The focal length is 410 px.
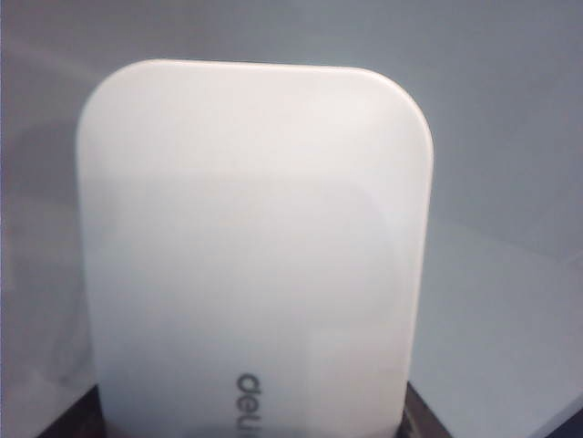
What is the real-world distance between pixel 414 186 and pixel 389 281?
0.02 metres

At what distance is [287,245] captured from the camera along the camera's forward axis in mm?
76

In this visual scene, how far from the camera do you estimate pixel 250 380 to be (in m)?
0.08

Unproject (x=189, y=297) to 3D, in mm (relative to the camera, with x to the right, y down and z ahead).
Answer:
(-20, 15, 77)

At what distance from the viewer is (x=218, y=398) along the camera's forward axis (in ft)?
0.27

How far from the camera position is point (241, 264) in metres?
0.08

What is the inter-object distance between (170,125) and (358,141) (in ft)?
0.10

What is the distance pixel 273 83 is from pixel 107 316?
0.05 metres

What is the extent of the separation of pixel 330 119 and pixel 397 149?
13 mm

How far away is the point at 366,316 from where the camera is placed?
7.9 centimetres

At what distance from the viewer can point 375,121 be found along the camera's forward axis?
0.07 meters

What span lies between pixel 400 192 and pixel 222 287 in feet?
0.12

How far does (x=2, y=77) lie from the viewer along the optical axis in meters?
0.16

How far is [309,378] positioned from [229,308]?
0.069ft

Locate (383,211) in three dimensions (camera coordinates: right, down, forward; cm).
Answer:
(1.6, -0.1, 7.5)

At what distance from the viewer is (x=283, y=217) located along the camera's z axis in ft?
0.24

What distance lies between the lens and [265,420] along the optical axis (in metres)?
0.08

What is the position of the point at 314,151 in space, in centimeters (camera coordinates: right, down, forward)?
(0.3, -1.2, 7.2)
